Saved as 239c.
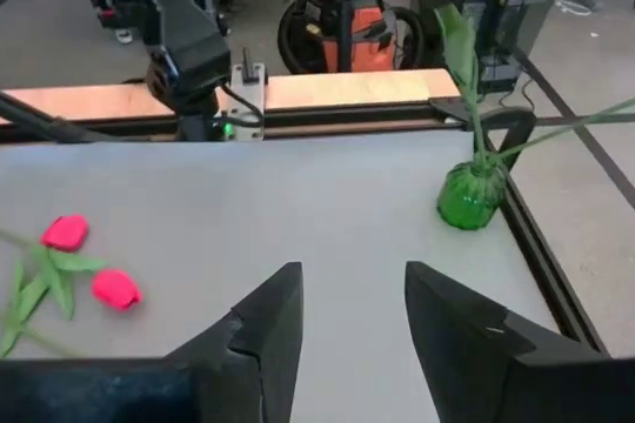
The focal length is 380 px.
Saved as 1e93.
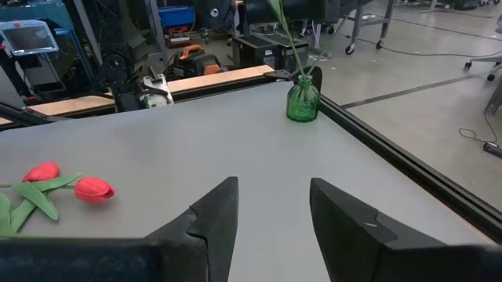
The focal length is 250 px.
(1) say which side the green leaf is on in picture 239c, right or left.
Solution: Left
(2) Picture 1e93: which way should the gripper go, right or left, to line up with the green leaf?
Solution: Left
